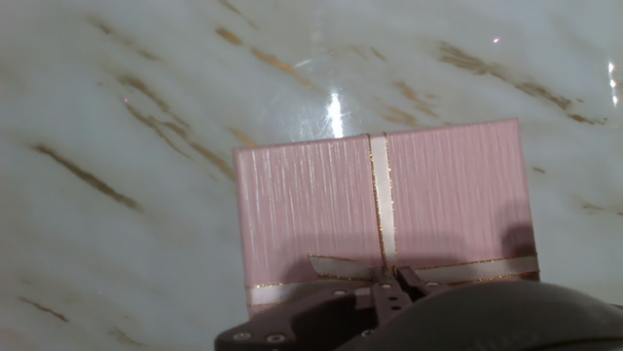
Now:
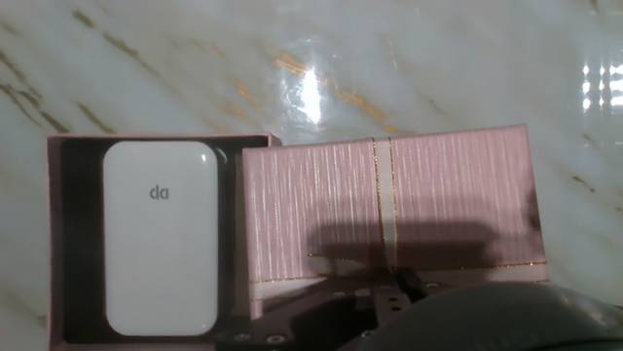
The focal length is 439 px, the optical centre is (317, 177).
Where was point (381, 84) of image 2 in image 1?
[562, 69]
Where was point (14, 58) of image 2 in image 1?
[155, 87]
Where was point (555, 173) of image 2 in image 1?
out of view
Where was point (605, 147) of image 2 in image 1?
out of view
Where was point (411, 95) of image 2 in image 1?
[596, 77]
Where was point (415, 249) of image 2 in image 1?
moved
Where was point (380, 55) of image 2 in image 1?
[556, 38]
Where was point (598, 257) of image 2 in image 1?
out of view
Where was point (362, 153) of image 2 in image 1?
moved
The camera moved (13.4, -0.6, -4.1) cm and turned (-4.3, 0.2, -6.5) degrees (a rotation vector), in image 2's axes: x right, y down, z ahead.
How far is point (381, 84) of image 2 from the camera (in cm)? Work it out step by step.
Match in image 1: (562, 69)
Lens distortion: small
With the camera's turn undone = (562, 69) rotated by (4.3, -0.2, 6.5) degrees = (577, 63)
Shift in x = 577 - 381 = 196 px
Pixels from centre = 577 - 317 = 260 px
Depth = (focal length * move right - pixels from centre * move ahead) / shift = (439 * 13.4 - 260 * (-4.1)) / 196 = (5882.6 - (-1066)) / 196 = 6948.6 / 196 = 35.5 cm
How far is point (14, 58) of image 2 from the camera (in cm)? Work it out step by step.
Match in image 1: (155, 87)
Lens distortion: small
With the camera's turn undone = (155, 87) rotated by (4.3, -0.2, 6.5) degrees = (163, 34)
Shift in x = 163 - 14 = 149 px
Pixels from centre = 163 - 317 = -154 px
Depth = (focal length * move right - pixels from centre * move ahead) / shift = (439 * 13.4 - (-154) * (-4.1)) / 149 = (5882.6 - 631.4) / 149 = 5251.2 / 149 = 35.2 cm
